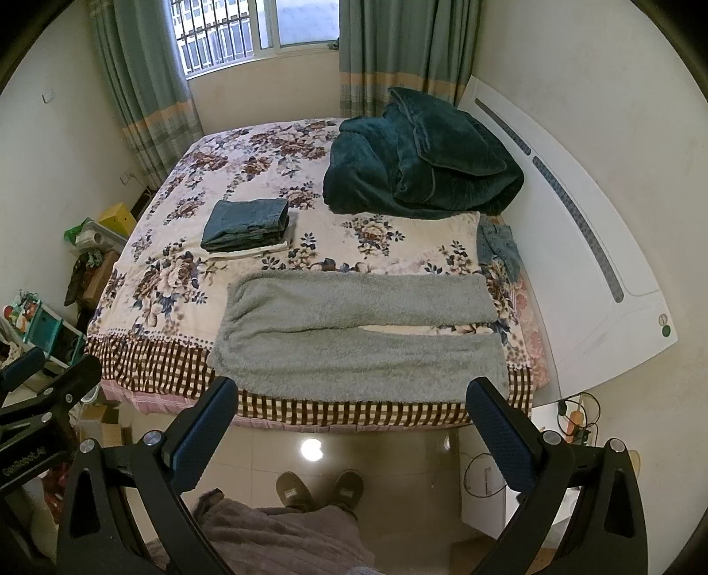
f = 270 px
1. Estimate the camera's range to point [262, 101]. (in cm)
152
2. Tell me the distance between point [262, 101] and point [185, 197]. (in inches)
41
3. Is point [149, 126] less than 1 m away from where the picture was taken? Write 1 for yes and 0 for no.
0
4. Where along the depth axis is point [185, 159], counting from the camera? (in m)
1.32
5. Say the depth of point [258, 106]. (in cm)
154
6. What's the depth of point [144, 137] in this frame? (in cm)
141
